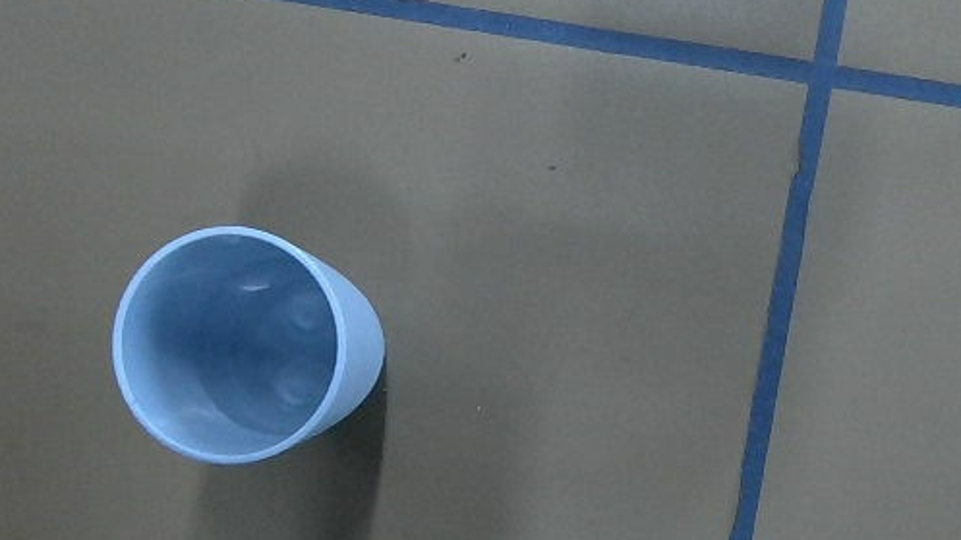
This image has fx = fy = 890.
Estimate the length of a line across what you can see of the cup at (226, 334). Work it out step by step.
True size ≈ 8.2 cm
Opposite edges: (150, 257), (322, 430)
Apparent size = √((322 - 150)² + (430 - 257)²) = 244 px
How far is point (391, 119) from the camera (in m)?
0.400
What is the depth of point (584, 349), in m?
0.393
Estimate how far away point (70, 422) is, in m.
0.403
